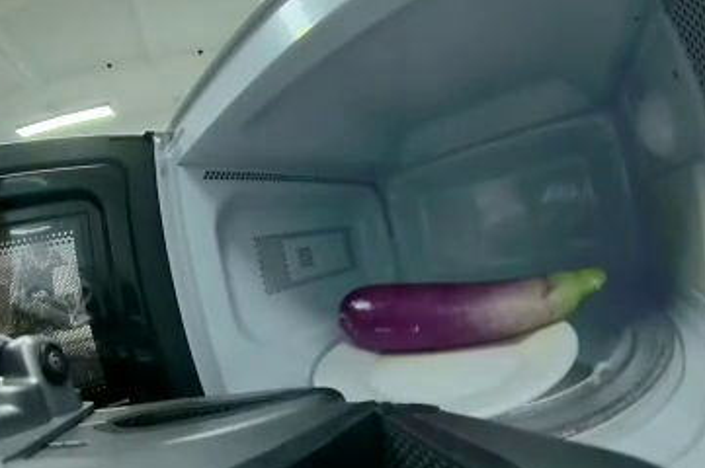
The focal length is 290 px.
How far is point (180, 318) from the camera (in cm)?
17.8
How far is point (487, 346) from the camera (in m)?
0.17
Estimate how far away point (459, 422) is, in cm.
8.6
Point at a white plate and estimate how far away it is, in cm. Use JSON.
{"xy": [485, 381], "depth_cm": 13.7}
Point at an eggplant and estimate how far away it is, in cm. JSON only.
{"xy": [420, 314], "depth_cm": 17.7}
